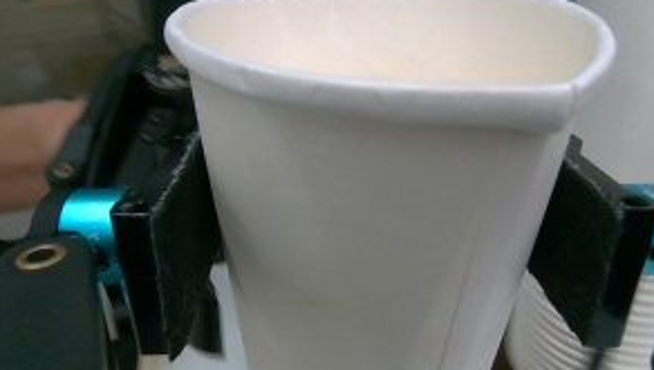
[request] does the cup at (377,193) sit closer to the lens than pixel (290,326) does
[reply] Yes
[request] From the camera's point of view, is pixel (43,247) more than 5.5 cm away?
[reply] Yes
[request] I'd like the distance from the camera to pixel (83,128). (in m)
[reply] 0.144 m
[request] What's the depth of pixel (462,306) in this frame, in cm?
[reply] 8.0 cm
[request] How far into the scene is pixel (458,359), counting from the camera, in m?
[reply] 0.087 m
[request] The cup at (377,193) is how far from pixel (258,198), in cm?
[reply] 2.0 cm
